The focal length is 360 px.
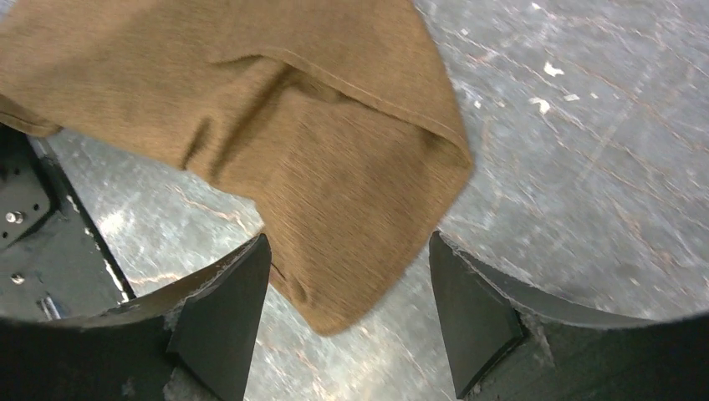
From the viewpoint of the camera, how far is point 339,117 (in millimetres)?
237

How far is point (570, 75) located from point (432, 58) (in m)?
0.090

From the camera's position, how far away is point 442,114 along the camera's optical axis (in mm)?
245

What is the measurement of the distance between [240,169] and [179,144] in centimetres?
4.4

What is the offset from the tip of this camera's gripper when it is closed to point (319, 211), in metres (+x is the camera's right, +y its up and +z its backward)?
(-0.019, 0.011, -0.074)

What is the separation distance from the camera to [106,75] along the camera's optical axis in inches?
10.55

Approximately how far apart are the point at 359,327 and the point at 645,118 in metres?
0.229

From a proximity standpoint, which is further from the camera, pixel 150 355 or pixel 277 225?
pixel 277 225

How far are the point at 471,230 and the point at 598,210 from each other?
0.078 metres

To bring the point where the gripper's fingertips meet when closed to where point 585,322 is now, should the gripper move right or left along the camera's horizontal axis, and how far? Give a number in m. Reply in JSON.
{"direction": "right", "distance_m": 0.043}

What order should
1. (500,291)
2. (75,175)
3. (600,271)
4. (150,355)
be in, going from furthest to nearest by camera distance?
1. (75,175)
2. (600,271)
3. (500,291)
4. (150,355)

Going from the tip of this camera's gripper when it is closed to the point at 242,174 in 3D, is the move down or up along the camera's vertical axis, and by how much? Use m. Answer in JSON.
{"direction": "up", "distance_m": 0.036}

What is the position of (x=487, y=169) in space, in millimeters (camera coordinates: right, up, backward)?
(90, 22, -242)

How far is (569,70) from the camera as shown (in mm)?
235

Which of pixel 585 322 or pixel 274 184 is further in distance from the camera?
pixel 274 184

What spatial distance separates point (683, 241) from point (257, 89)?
0.922ft

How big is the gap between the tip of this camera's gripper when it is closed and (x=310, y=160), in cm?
8.9

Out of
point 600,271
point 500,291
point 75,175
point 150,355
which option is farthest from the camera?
point 75,175

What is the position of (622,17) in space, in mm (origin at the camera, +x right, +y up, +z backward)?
(173, 119, -230)

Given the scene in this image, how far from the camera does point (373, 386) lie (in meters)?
0.248

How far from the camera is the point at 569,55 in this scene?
0.235 meters

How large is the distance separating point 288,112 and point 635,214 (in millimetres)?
228

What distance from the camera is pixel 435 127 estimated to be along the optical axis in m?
0.238

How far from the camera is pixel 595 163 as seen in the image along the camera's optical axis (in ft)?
0.747

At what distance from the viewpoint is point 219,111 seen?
0.239 m

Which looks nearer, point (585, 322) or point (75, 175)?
point (585, 322)

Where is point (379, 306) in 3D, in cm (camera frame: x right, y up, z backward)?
(1.8, -7.2, -25.1)
